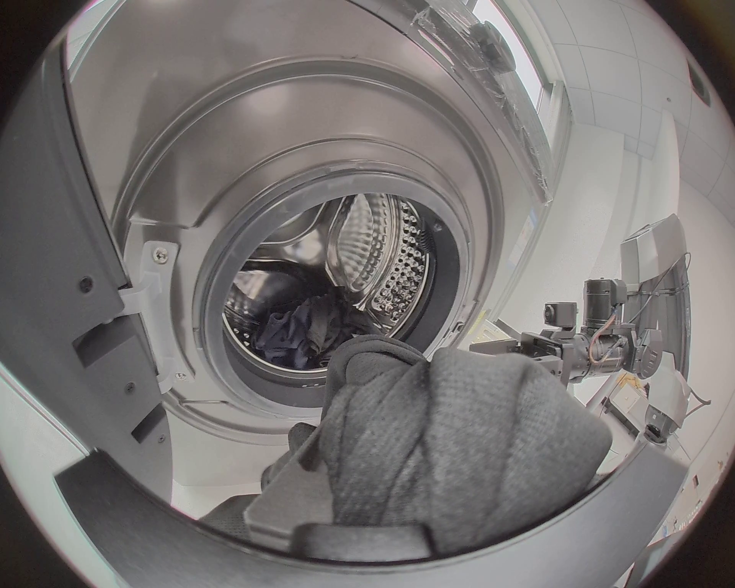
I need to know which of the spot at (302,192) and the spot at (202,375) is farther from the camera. the spot at (202,375)
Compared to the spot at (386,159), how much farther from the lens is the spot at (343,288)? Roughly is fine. 0.31 meters
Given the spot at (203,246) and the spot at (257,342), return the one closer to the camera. the spot at (203,246)
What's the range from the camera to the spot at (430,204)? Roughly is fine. 0.16 meters
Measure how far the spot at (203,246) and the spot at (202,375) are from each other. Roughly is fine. 0.12 meters
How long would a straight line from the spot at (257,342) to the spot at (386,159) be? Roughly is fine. 0.40 meters
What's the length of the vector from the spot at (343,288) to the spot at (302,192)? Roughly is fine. 0.33 meters
